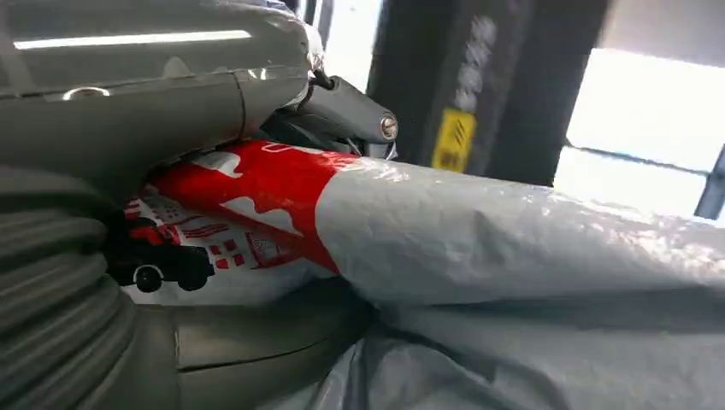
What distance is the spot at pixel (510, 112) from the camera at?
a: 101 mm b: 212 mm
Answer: b
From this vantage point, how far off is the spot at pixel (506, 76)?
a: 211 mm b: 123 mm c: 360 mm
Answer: a
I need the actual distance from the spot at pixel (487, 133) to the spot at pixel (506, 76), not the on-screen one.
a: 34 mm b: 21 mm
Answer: a
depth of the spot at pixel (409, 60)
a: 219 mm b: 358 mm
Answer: a
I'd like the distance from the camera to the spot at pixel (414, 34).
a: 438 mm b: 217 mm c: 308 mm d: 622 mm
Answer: b
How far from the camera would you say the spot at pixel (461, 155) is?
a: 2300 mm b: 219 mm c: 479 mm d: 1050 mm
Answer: b
